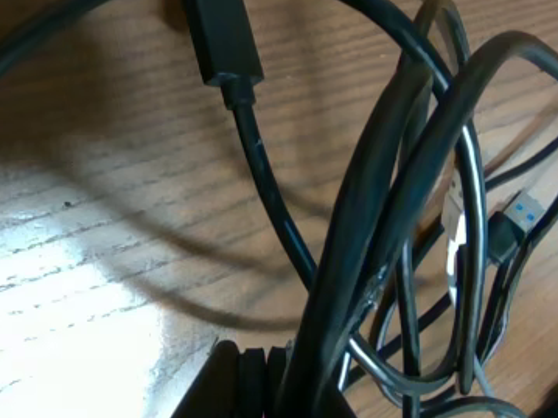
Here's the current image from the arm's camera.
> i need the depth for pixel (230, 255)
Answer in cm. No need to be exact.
16 cm.
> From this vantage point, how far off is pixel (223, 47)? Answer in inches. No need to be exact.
5 in.
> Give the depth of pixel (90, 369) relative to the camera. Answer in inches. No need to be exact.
6 in.
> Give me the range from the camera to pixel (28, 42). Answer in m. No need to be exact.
0.11 m.
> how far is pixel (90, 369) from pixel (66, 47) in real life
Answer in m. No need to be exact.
0.09 m.
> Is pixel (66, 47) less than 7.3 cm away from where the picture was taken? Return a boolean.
False
